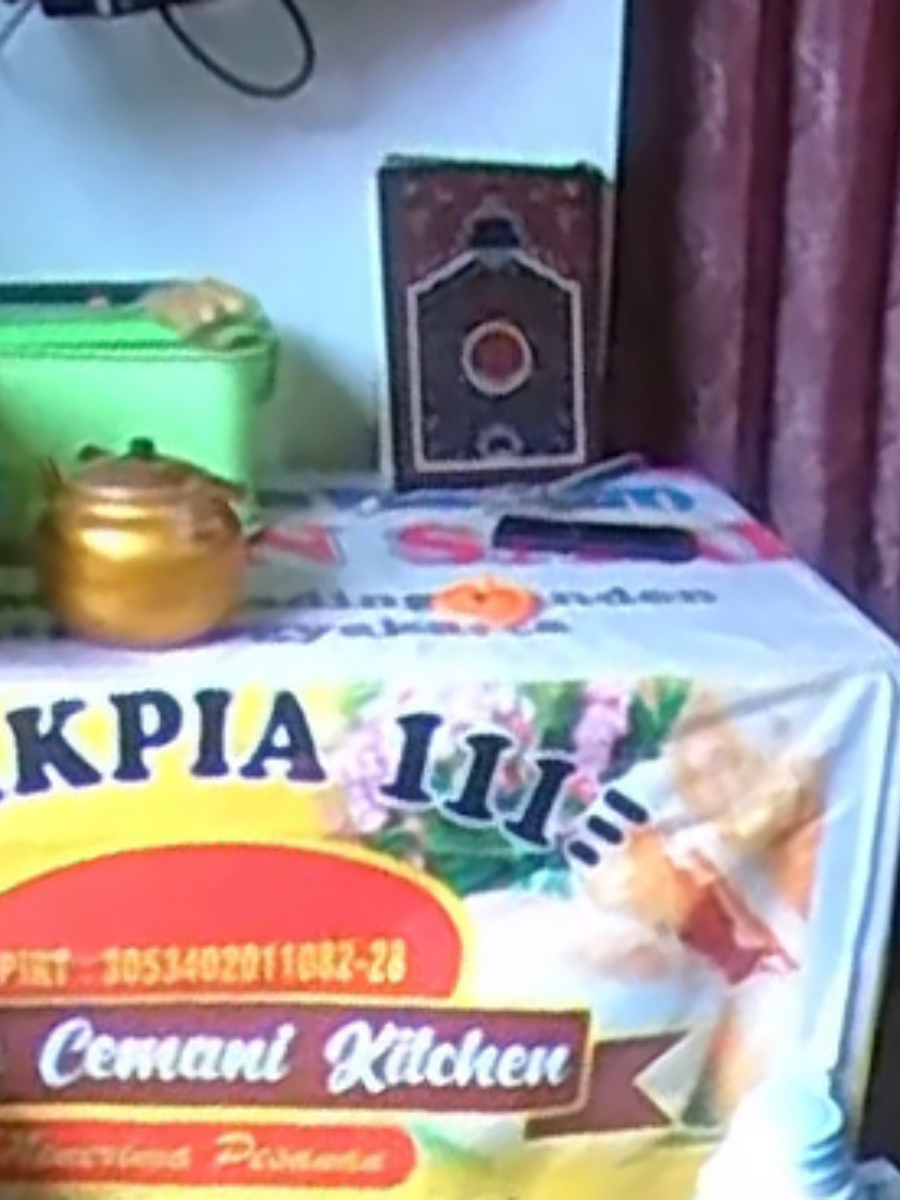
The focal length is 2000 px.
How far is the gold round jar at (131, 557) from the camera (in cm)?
143.2
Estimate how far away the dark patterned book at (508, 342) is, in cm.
183.6
